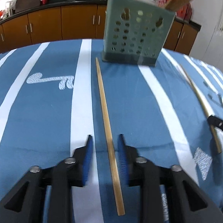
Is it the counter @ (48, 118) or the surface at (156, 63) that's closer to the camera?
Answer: The counter @ (48, 118)
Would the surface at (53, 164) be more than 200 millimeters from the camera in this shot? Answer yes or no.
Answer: No
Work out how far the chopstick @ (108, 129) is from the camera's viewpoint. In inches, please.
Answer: Approx. 5.5 inches
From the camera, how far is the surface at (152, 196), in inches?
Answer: Approx. 1.9 inches
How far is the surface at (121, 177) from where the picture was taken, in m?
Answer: Approx. 0.110 meters
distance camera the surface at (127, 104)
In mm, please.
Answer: Approx. 173 millimeters
